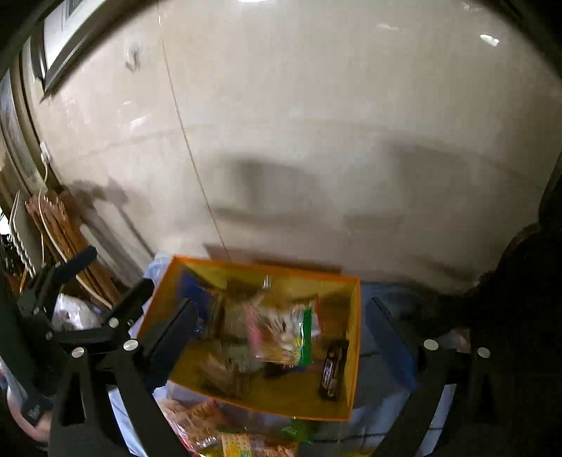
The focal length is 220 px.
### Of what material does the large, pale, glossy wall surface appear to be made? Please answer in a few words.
Polished stone or ceramic tile

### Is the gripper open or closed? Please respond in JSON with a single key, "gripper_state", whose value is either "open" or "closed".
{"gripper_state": "open"}

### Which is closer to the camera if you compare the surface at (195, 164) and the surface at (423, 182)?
surface at (423, 182)

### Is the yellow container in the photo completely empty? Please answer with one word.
No

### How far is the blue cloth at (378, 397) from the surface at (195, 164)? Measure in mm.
491

